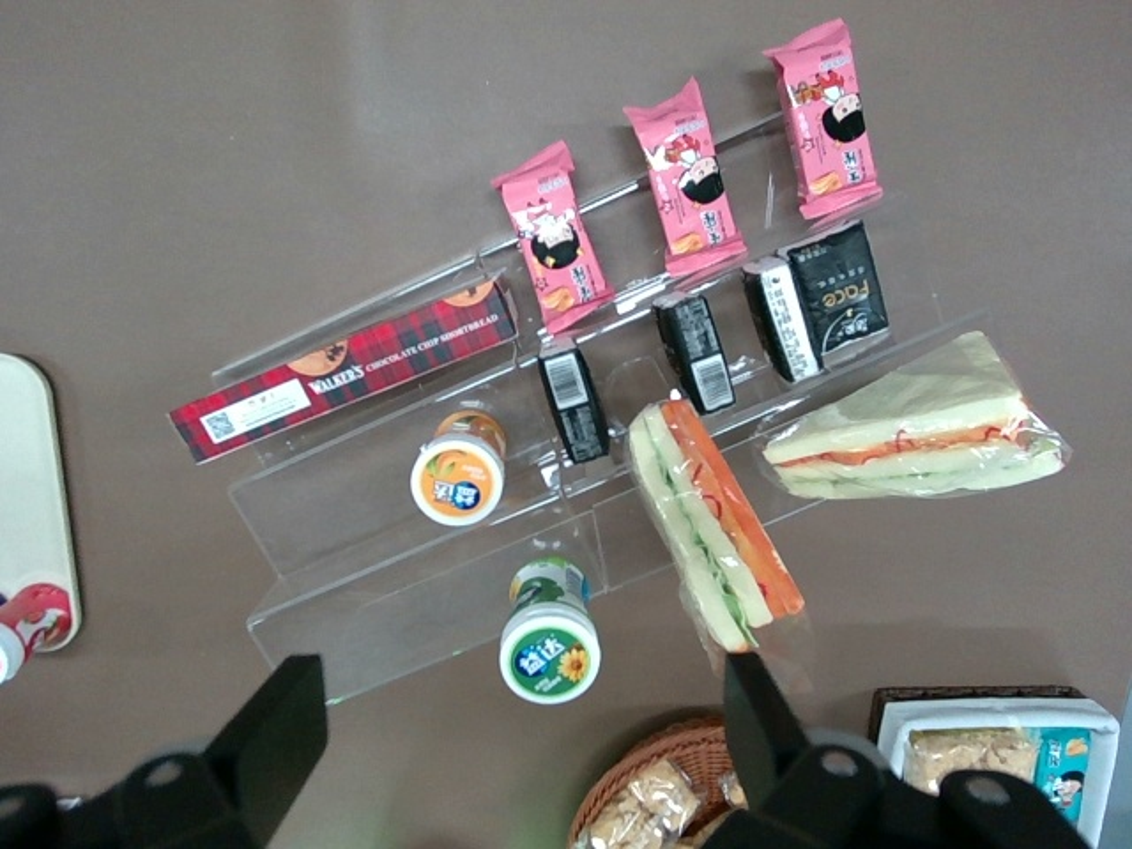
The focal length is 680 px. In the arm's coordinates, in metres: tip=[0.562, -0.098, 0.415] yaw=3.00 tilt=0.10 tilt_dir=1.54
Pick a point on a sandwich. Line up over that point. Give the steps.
Sandwich: at (945, 425)
Where the gripper would land: (554, 409)
Gap right in the image ≈ 0.200 m
Gap up in the image ≈ 0.005 m (measured parallel to the ground, though from here the point appears below the landing spot)
Image right, in the arm's axes = (cos(yaw), sin(yaw)) = (cos(3.00), sin(3.00)) = (-0.990, 0.141)
Image up, in the arm's axes = (-sin(yaw), cos(yaw)) = (-0.141, -0.990)
Move = gap right × image right + gap up × image up = 0.200 × (-0.990, 0.141) + 0.005 × (-0.141, -0.990) = (-0.199, 0.023) m
Target = tip + move = (0.562, -0.098) + (-0.199, 0.023) = (0.363, -0.075) m
Distance to move = √((-0.199)² + 0.023²) = 0.200 m
Lined up to begin with (within 0.02 m)? 0.200 ≥ 0.02, so no
